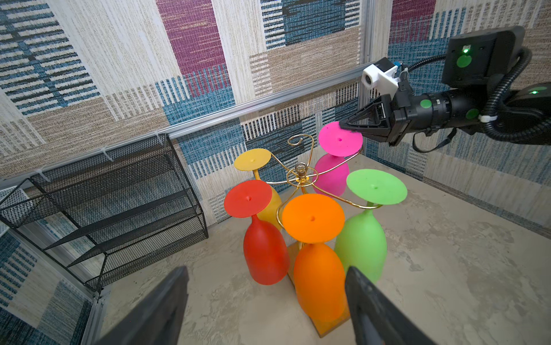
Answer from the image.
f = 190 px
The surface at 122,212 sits 57.3cm from the camera.
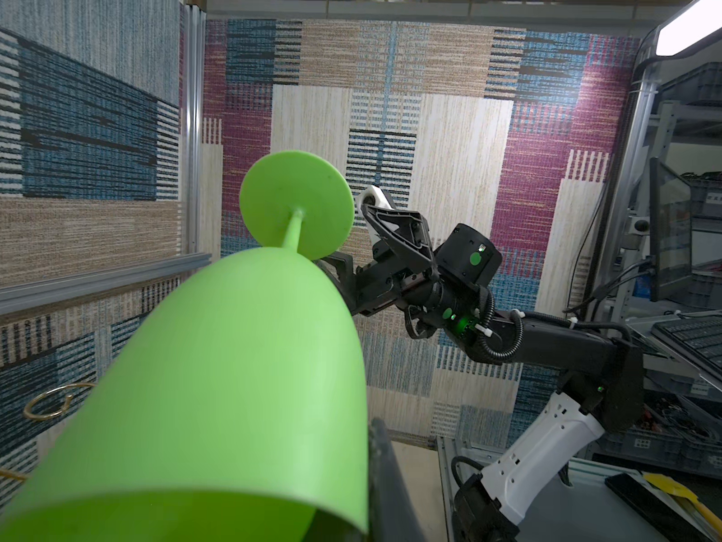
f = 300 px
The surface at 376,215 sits 28.2cm from the camera.
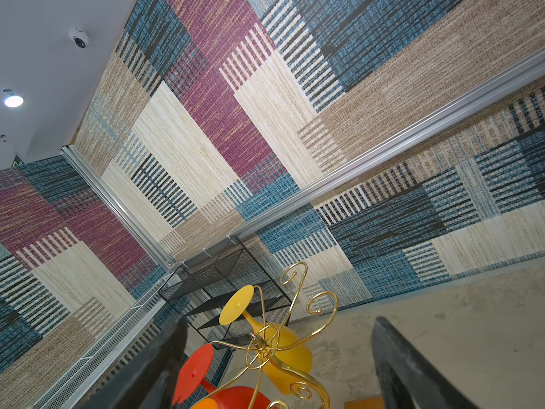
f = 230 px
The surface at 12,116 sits 203.2cm from the camera.
